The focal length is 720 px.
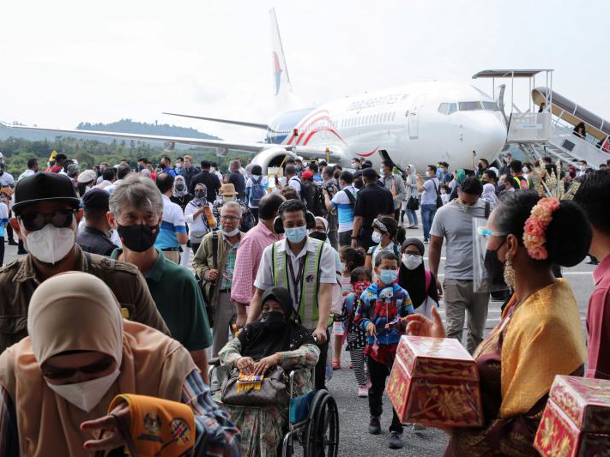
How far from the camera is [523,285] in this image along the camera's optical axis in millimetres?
2510

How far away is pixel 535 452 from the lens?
2.26m

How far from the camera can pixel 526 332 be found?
2.33 meters

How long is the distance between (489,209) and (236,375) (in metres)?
3.83

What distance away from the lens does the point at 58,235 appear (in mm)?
2732

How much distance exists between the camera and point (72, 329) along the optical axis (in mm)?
1793

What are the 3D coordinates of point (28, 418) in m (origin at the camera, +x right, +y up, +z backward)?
(-0.72, -0.50, -1.87)

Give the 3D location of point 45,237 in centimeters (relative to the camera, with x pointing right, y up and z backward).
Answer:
(-98, -4, -272)

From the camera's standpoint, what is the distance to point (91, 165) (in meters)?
42.7

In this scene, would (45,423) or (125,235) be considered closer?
(45,423)

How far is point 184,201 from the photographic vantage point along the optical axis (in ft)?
59.8

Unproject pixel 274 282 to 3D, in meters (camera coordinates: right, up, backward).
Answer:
(-0.21, -0.37, -4.97)

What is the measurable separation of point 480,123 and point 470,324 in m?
16.2

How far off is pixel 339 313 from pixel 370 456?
4.03ft

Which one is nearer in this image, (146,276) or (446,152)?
(146,276)

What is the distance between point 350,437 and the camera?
5335 millimetres

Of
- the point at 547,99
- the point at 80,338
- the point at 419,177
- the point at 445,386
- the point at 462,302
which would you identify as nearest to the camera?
the point at 80,338

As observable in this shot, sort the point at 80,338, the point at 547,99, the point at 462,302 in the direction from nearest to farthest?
the point at 80,338 < the point at 462,302 < the point at 547,99

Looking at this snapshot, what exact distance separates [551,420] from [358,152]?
25476 millimetres

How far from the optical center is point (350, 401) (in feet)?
20.2

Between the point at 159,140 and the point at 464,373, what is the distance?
32070 mm

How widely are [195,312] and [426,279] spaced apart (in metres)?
3.19

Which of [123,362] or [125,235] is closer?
[123,362]
